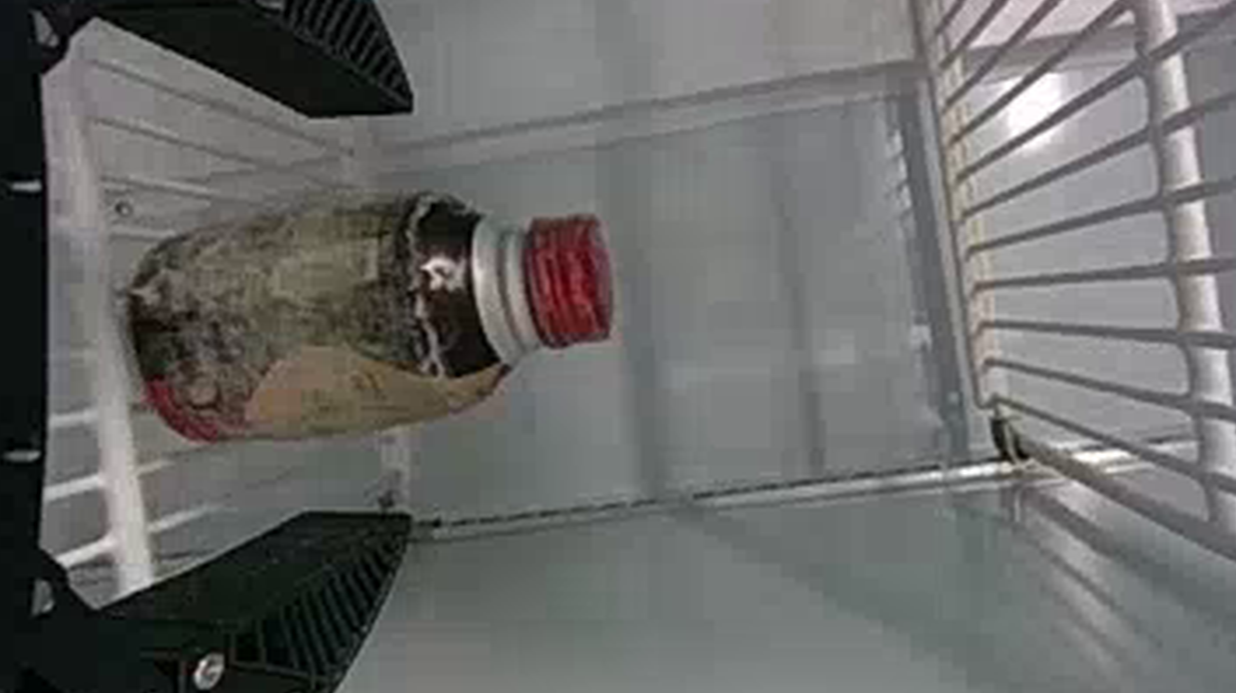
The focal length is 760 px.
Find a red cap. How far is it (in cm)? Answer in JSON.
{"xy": [572, 299], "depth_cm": 20.6}
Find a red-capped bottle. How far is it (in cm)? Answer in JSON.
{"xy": [341, 320], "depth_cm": 20.0}
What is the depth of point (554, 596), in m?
0.25
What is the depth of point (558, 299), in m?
0.20
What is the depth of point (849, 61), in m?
0.36
